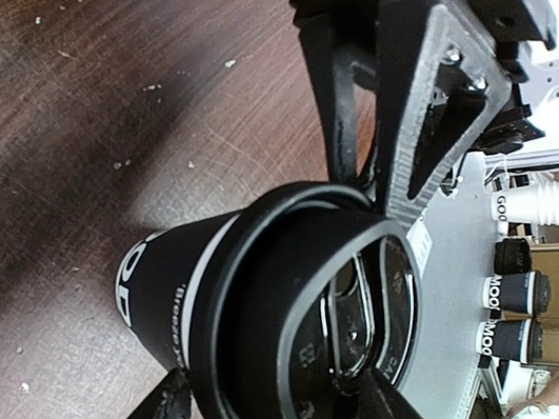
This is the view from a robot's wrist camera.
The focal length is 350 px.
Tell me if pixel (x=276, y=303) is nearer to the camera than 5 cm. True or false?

false

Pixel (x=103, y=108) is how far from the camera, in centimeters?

approximately 16.2 cm

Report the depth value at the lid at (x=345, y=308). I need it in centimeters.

approximately 9.9 cm

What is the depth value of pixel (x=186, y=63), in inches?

approximately 7.8 in

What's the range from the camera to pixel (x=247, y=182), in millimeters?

approximately 225 mm

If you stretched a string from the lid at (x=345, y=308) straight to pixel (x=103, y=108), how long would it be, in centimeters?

approximately 15.0 cm

